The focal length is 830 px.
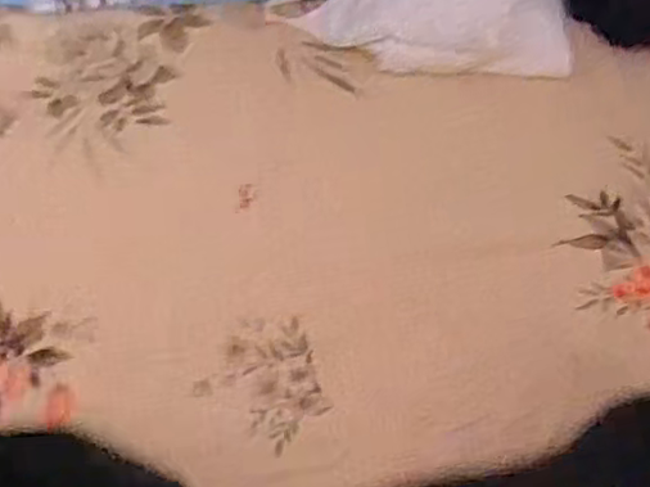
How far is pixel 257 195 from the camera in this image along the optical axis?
2.148ft

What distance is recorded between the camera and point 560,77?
742 mm

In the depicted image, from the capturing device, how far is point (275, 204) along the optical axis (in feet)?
2.135

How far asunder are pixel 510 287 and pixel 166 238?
258 millimetres

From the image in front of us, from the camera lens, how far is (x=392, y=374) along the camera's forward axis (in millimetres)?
558

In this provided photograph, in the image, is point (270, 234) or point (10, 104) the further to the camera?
point (10, 104)

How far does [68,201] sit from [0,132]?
0.319 ft

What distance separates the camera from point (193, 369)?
1.801 feet

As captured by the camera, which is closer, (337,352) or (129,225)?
(337,352)

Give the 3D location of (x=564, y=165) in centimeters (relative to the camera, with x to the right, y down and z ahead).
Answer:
(20.0, -6.4, 69.2)

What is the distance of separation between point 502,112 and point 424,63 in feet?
0.276

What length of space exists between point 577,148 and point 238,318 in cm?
33.1

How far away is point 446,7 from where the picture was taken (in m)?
0.748

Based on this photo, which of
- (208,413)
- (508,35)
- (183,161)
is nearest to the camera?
(208,413)

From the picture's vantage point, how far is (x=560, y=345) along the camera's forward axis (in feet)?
1.894

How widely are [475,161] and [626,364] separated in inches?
8.28

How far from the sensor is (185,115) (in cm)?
71.0

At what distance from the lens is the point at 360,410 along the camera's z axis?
0.541 meters

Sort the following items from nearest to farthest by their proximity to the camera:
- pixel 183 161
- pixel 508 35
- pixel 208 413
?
pixel 208 413 → pixel 183 161 → pixel 508 35

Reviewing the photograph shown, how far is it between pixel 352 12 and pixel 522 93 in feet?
0.560

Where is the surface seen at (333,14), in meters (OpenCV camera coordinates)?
(0.008, -0.206, 0.778)

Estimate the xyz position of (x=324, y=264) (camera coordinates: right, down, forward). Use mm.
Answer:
(0, 16, 617)
